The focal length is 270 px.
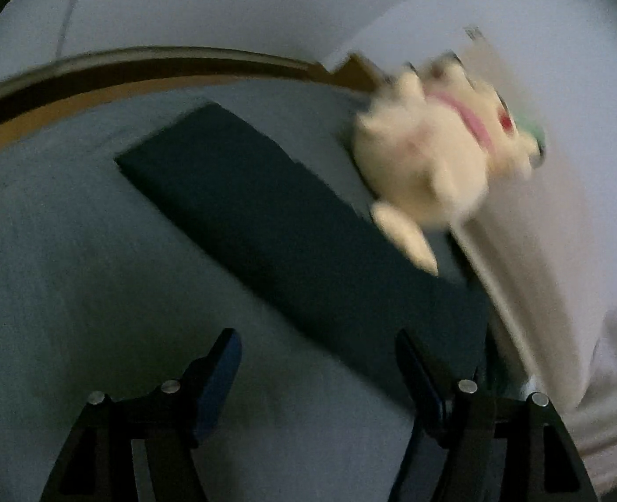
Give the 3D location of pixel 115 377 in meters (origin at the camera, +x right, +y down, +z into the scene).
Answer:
(-0.096, 0.061, 0.098)

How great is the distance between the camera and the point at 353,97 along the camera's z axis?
0.50 m

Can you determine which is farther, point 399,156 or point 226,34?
point 226,34

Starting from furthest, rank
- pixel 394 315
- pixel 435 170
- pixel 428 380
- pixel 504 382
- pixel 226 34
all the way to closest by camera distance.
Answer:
pixel 226 34 → pixel 504 382 → pixel 435 170 → pixel 394 315 → pixel 428 380

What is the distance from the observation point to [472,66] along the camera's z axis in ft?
1.38

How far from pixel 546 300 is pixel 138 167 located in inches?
29.55

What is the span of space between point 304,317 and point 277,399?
59mm

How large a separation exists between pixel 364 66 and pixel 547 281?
126.0 centimetres

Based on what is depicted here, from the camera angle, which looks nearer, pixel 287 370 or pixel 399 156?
pixel 287 370

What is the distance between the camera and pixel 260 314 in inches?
6.71

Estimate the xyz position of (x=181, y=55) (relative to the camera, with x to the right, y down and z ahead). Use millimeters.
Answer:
(-535, -822, 828)

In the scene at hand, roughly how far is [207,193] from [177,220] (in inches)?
1.06

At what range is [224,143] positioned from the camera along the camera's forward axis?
0.623 feet

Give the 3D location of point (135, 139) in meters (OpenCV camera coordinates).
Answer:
(-0.124, -0.080, 0.154)

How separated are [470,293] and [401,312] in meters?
0.12

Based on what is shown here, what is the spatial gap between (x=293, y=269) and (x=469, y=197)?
26.5 cm

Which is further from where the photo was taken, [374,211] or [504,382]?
[504,382]

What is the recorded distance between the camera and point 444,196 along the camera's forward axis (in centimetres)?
30.2

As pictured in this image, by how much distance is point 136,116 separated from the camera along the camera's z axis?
0.16 m

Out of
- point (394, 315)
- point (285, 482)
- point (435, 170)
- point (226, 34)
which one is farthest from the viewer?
point (226, 34)

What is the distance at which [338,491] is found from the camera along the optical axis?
0.463ft

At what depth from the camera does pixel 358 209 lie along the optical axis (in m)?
0.31

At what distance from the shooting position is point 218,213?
0.546 feet
